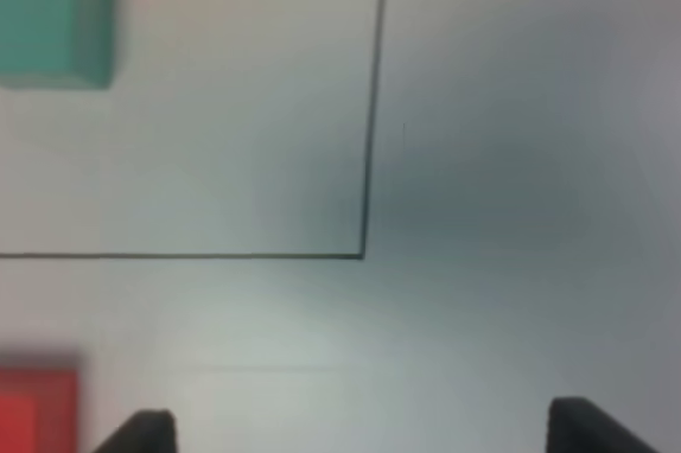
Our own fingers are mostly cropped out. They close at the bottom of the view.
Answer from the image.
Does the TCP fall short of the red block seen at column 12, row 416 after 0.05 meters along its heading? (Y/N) Y
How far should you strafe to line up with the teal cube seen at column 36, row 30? Approximately 0.098 meters to the left.
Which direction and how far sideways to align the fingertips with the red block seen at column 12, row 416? About 0.109 meters to the left, I think.
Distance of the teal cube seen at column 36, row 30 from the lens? Around 0.250 meters.
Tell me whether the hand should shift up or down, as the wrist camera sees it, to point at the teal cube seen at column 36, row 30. Shift up, then it points at the teal cube seen at column 36, row 30.
